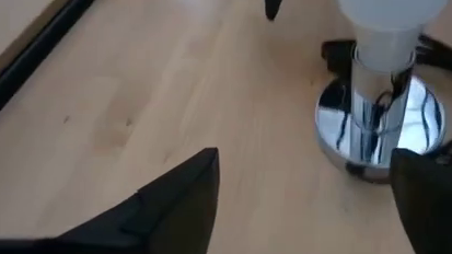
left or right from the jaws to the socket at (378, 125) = right
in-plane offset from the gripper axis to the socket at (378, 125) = 3 inches right; 2 inches down
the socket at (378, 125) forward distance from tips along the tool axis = 6 inches
